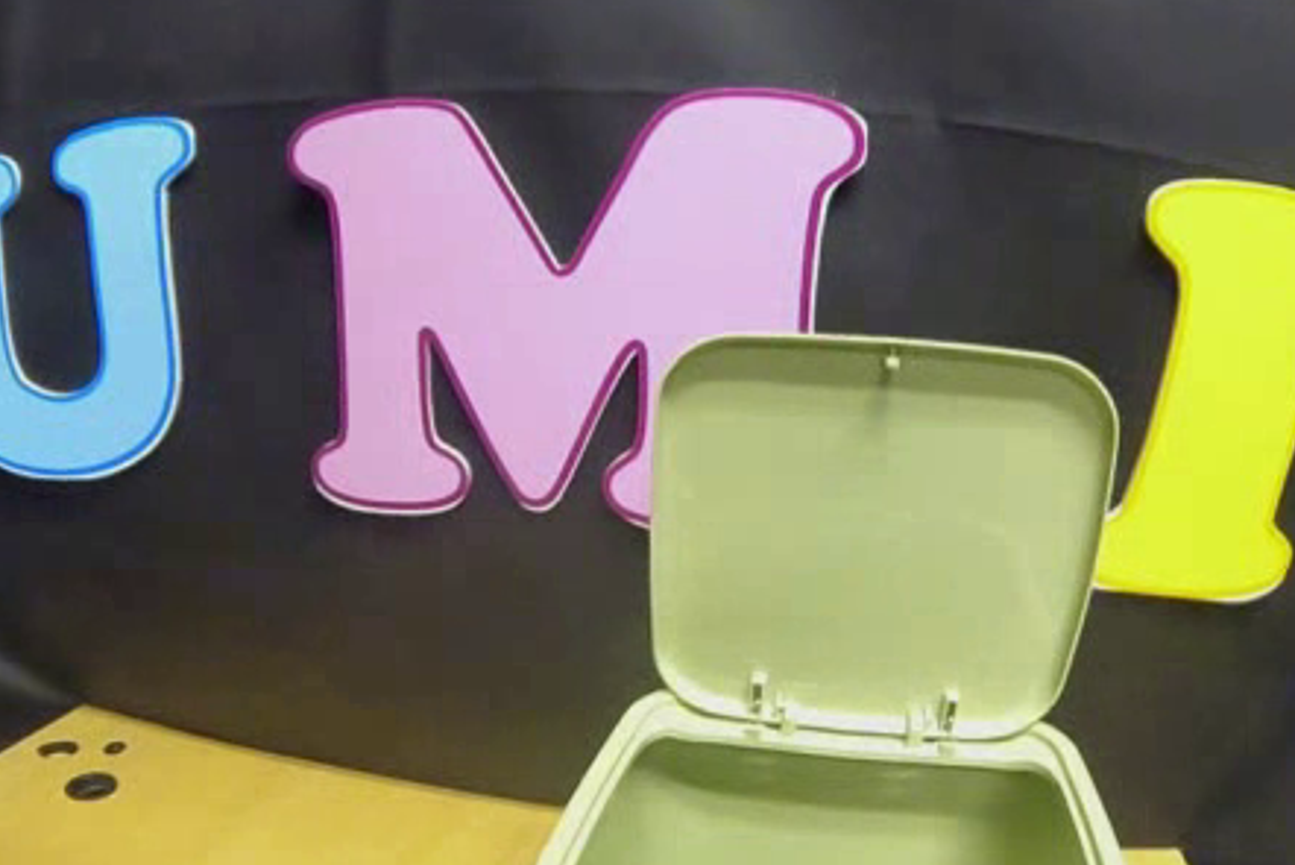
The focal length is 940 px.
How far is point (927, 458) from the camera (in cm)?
35.8
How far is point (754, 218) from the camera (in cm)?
49.1
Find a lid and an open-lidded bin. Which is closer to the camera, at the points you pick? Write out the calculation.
Lid: at (883, 464), depth ≈ 36.5 cm
Open-lidded bin: at (845, 772), depth ≈ 41.8 cm
Comparison: 36.5 < 41.8
Answer: lid
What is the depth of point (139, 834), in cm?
67.9
